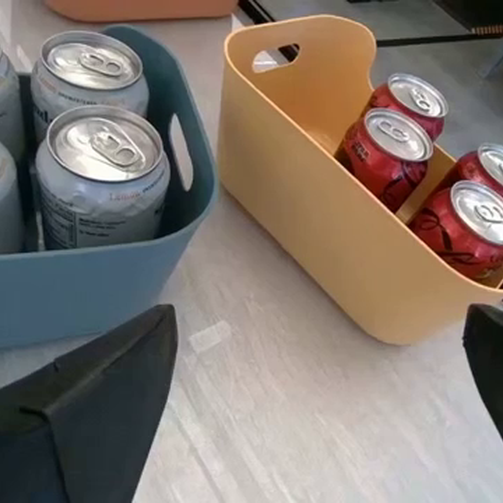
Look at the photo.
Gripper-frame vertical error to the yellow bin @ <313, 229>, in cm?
down by 5.0 centimetres

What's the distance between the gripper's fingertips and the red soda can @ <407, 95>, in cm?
30.2 centimetres

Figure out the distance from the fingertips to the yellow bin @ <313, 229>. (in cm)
23.3 centimetres

